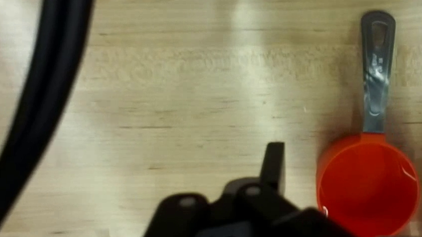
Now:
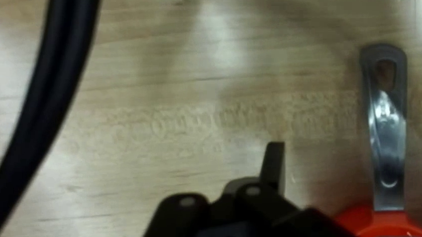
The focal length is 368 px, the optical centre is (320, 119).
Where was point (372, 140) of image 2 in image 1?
[364, 85]
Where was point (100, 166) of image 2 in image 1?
[166, 90]
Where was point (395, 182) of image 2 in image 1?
[379, 112]
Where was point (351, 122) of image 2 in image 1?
[351, 69]
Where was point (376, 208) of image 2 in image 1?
[364, 130]
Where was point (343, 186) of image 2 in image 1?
[342, 119]
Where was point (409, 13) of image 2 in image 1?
out of view
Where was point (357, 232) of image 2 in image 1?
[349, 146]
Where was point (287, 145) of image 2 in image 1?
[302, 84]
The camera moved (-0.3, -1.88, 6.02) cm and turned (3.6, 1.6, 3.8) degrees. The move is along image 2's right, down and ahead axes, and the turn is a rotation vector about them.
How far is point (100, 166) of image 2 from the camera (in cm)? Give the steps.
In image 1: (166, 90)
Lens distortion: small
Corrected for the turn = (166, 90) rotated by (-3.6, -1.6, -3.8) degrees = (153, 124)
Shift in x = 153 - 100 = 53 px
Pixels from centre = 153 - 320 = -167 px
Depth = (focal length × move right - pixels from centre × move ahead) / shift = (368 × (-0.3) - (-167) × 6.02) / 53 = (-110.4 - (-1005.34)) / 53 = 894.94 / 53 = 16.9 cm
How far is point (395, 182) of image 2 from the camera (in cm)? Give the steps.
In image 1: (379, 112)
Lens distortion: small
Corrected for the turn = (379, 112) rotated by (-3.6, -1.6, -3.8) degrees = (369, 132)
Shift in y = 132 - 182 = -50 px
Pixels from centre = 132 - 119 = 13 px
Depth = (focal length × move down - pixels from centre × move ahead) / shift = (368 × (-1.88) - 13 × 6.02) / (-50) = (-691.84 - 78.26) / (-50) = -770.1 / (-50) = 15.4 cm
